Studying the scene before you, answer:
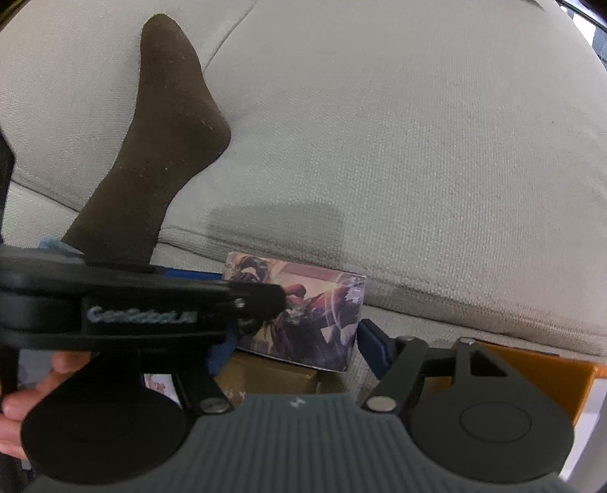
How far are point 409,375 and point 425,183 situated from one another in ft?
0.511

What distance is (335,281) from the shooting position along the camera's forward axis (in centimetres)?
12.8

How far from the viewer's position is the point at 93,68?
18.5cm

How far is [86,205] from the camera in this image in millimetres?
204

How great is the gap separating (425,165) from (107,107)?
30.0cm

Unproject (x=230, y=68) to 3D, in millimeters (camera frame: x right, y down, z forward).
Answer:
(-78, -222, 273)

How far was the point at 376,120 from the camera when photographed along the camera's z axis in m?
0.205

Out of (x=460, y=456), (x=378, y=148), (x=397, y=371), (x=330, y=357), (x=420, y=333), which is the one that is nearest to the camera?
(x=460, y=456)

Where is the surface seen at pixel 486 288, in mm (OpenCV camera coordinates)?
(126, 19, 160)

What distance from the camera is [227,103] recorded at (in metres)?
0.256

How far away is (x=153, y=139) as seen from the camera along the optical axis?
22.1 cm

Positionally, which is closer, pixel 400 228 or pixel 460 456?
pixel 460 456

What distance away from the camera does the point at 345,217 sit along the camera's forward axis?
194mm

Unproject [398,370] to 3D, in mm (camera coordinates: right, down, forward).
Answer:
(28, 31, 72)

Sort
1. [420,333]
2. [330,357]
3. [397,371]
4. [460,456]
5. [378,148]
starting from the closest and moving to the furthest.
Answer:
[460,456] → [397,371] → [330,357] → [420,333] → [378,148]

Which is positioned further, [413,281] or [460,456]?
[413,281]

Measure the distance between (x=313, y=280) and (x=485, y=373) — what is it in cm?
8.4

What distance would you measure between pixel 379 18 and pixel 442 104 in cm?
15.5

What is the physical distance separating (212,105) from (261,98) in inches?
1.88

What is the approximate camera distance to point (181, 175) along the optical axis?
0.232 metres

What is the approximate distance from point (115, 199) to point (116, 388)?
0.671 ft

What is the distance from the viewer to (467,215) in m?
0.173

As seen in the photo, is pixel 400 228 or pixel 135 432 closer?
pixel 135 432
